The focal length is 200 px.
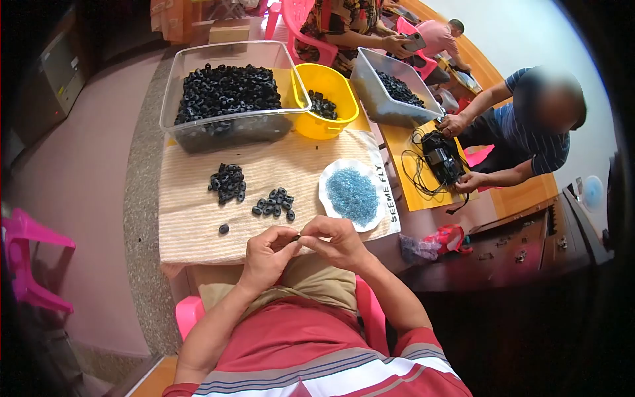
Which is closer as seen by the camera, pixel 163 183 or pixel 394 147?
pixel 163 183

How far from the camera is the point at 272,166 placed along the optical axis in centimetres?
46.1

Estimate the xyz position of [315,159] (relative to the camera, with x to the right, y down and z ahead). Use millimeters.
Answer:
(6, -108, 512)

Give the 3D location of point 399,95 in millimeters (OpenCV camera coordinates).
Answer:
(304, -371, 594)

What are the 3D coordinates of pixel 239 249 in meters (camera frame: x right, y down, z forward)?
(-0.149, 0.097, 0.385)

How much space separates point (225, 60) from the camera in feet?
3.78

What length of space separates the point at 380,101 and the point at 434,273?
1081 mm

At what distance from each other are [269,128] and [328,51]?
26.86 inches

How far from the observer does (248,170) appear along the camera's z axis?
1.457 ft

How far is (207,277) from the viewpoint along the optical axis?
39.4cm

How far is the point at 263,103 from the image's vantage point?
1.540 feet

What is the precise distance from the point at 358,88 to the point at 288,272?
644mm

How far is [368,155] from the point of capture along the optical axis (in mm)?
569

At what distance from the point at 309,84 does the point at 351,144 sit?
0.24 meters

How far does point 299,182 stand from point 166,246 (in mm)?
334

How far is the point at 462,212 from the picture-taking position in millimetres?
1445

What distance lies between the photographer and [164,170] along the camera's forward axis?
0.38 m

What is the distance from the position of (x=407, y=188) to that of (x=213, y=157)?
556mm

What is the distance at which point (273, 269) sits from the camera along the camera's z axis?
1.030 feet
